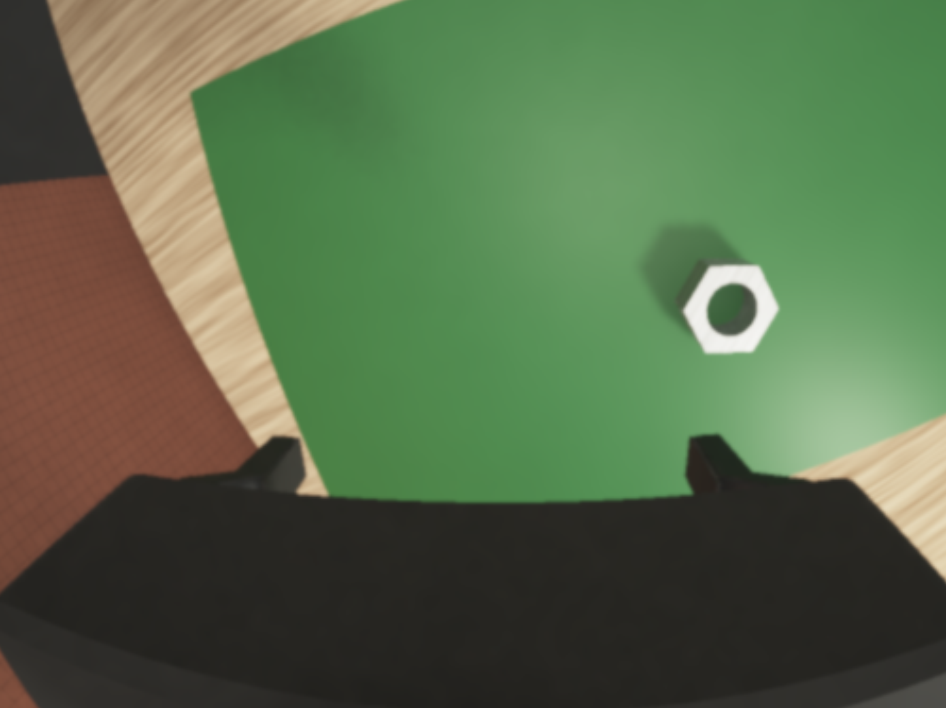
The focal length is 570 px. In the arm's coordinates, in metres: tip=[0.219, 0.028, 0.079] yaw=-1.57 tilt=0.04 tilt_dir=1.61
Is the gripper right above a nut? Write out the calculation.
Nut: at (748, 314)
Where the gripper would land: (515, 336)
Error right in the picture ≈ 0.108 m
Error up in the picture ≈ 0.013 m
Picture right, in the arm's axes = (cos(yaw), sin(yaw)) = (cos(-1.57), sin(-1.57)) = (0.001, -1.000)
Picture up, in the arm's axes = (-sin(yaw), cos(yaw)) = (1.000, 0.001)
Move = error right · picture right + error up · picture up = 0.108 · (0.001, -1.000) + 0.013 · (1.000, 0.001) = (0.013, -0.108) m
New position = tip + move = (0.219, 0.028) + (0.013, -0.108) = (0.232, -0.080) m
Distance to move = √(0.013² + (-0.108)²) = 0.109 m
Lined up (within 0.02 m)? 0.109 ≥ 0.02, so no
